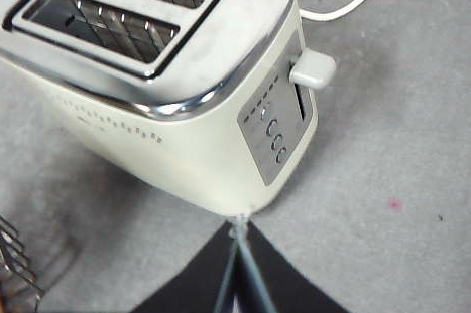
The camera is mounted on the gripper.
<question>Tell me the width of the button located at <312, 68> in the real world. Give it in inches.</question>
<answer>That'd be about 1.1 in.</answer>
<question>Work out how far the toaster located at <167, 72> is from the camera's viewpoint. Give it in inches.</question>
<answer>Close to 11.4 in.</answer>
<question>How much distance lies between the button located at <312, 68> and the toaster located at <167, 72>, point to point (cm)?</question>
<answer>roughly 10.2 cm</answer>
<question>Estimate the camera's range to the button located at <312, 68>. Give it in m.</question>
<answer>That's 0.321 m.</answer>
